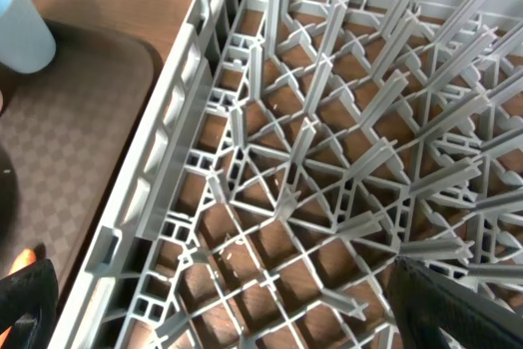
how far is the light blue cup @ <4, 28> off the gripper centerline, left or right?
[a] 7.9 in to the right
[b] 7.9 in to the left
b
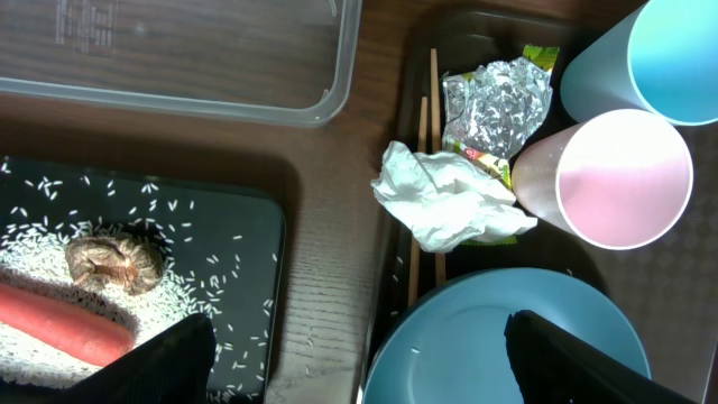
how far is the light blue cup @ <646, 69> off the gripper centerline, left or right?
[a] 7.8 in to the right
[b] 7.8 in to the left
a
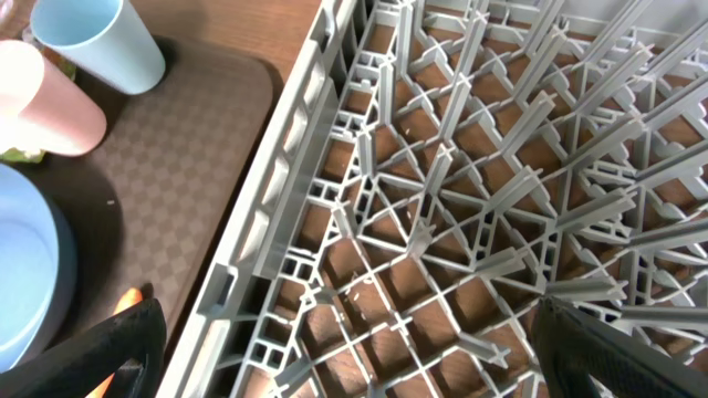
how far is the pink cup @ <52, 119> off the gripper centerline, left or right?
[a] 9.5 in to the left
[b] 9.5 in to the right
a
